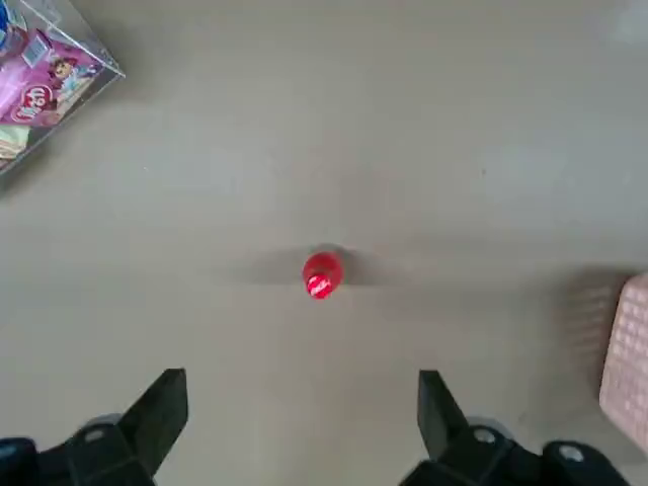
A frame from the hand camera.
From the camera's point of view, is the point at (372, 407) more than 11 inches away? Return a boolean. True
Camera distance of the point at (188, 326)? [inches] Leave out the unit. 24.7
I'd like to know the distance between the point at (372, 407) and the point at (209, 218). [inches] Leave out the unit. 15.7
How far from the point at (332, 420) is the point at (113, 27)? [inches] Leave out the unit. 27.1
Can you measure the point at (188, 326) to the point at (414, 132)? [inches] Leave out the unit. 18.1
what is distance of the point at (209, 218) to the camera
[inches] Leave out the unit. 23.8
distance camera the point at (113, 27)
[inches] Leave out the unit. 22.5
please estimate depth for the point at (332, 420)
[inches] Leave out the unit. 25.2
